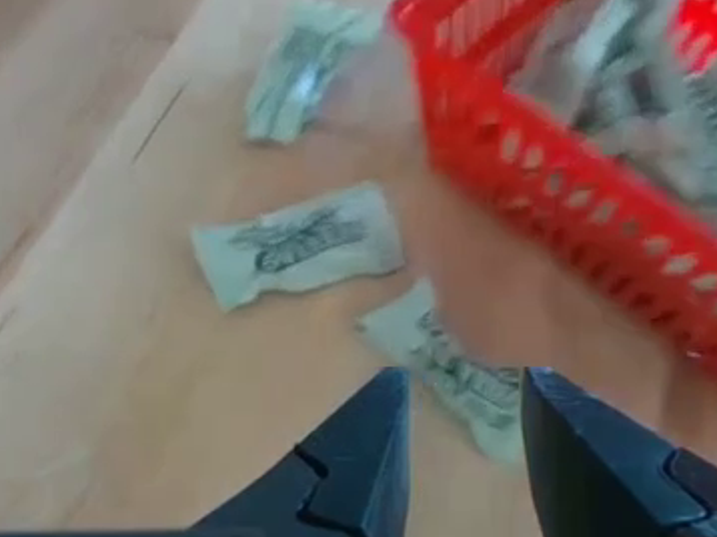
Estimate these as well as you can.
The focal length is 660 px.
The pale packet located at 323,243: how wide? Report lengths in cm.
It's about 2.4 centimeters across.
